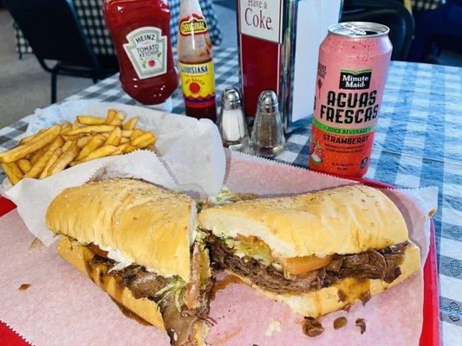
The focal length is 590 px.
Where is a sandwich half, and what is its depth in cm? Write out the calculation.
Location: (313, 246)
Endpoints: (207, 240), (419, 253)
Size in the image = sqrt((419 - 207)^2 + (253 - 240)^2) = 212 px
Real size: about 18.3 cm
Distance = focal length * real size / size in the image = 590 * 18.3 / 212 = 50.9 cm
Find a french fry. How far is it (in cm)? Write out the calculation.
Location: (91, 129)
Endpoints: (67, 133), (114, 126)
Size in the image = sqrt((114 - 67)^2 + (133 - 126)^2) = 48 px
Real size: about 5.1 cm
Distance = focal length * real size / size in the image = 590 * 5.1 / 48 = 62.7 cm
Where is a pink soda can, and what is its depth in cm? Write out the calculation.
Location: (348, 96)
Endpoints: (335, 174), (361, 22)
Size in the image = sqrt((361 - 335)^2 + (174 - 22)^2) = 154 px
Real size: about 14.5 cm
Distance = focal length * real size / size in the image = 590 * 14.5 / 154 = 55.6 cm
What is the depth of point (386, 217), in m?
0.511
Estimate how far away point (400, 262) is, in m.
0.504
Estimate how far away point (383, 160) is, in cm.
65.6
